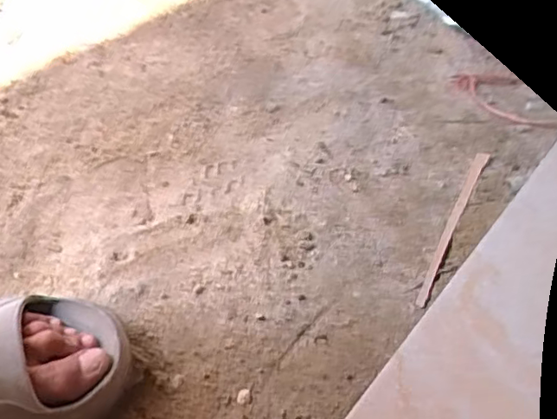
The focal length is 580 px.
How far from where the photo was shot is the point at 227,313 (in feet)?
1.620

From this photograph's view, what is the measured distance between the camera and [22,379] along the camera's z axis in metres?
0.383

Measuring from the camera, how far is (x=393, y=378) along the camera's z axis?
1.056 ft

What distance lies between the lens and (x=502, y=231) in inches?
15.37

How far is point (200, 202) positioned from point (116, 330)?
0.186 m

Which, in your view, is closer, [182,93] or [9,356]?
[9,356]

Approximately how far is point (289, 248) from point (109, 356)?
19.1 cm

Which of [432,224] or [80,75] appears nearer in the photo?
[432,224]

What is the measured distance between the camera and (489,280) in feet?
1.192

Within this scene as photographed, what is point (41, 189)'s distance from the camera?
1.984 feet

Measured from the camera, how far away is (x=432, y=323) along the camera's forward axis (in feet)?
1.133

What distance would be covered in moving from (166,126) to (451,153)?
33.0 cm

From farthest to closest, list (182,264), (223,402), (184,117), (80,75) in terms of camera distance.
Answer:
1. (80,75)
2. (184,117)
3. (182,264)
4. (223,402)

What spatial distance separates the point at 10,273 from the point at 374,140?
1.323ft

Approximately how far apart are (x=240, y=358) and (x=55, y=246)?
0.712ft

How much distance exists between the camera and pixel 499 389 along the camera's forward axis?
316mm

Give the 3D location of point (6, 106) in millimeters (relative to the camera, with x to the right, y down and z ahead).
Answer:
(-335, -126, 719)

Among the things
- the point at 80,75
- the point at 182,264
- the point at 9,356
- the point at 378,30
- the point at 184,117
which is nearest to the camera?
the point at 9,356

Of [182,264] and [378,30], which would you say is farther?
[378,30]

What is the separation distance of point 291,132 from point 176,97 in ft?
0.521

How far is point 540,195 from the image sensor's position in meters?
0.410

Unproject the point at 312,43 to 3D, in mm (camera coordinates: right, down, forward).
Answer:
(49, -236, 832)

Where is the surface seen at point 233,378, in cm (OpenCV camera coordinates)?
(-3.5, 13.1, 45.3)
